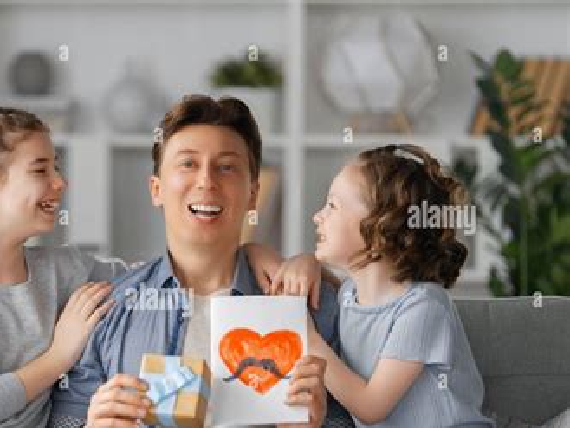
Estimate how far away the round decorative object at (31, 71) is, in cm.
568.4
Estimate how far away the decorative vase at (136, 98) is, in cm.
570.7
